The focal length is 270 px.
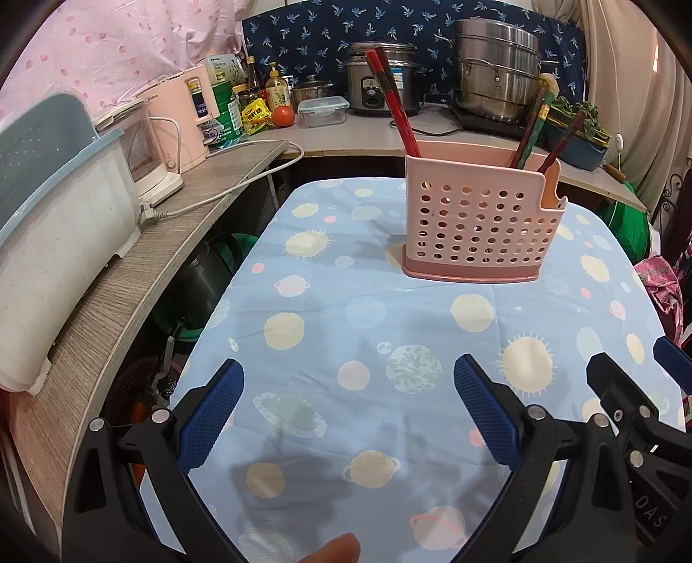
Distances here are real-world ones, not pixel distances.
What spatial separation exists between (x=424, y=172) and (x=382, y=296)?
0.14 metres

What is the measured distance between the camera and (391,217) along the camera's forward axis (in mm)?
397

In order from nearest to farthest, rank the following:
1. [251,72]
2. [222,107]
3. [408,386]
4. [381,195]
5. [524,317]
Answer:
1. [408,386]
2. [524,317]
3. [381,195]
4. [222,107]
5. [251,72]

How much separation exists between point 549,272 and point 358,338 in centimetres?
27.3

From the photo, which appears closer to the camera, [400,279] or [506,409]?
[506,409]

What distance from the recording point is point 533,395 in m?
0.19

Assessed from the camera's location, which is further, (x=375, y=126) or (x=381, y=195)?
(x=375, y=126)

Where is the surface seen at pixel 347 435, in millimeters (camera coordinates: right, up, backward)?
(1, -129, -196)

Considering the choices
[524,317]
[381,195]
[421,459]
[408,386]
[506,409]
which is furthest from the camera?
[381,195]

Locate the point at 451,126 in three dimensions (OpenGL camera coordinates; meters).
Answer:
(0.308, 0.455, -0.647)

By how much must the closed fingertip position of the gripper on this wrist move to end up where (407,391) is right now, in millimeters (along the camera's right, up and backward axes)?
(54, -63, -87)

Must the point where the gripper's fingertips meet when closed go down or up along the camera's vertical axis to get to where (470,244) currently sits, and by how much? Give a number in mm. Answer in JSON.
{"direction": "up", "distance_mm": 73}

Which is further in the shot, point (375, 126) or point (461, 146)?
point (375, 126)

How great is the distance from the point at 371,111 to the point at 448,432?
2.745 feet

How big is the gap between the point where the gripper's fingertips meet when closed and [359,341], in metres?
0.13

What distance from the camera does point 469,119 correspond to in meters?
0.59

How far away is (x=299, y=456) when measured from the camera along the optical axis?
18.5 cm

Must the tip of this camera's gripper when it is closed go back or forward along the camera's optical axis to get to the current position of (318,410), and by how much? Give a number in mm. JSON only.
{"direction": "forward", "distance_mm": 83}

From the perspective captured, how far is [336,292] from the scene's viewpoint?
0.30 m

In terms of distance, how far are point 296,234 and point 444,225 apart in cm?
22.2

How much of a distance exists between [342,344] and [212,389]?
18.5cm

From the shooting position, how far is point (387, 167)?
0.56 meters

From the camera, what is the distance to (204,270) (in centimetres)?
50.1

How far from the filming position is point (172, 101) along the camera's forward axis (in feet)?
1.28

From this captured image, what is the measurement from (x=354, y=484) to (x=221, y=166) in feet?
1.88

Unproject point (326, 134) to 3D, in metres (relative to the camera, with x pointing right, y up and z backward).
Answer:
(-0.054, 0.384, -0.622)

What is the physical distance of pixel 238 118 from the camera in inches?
24.49
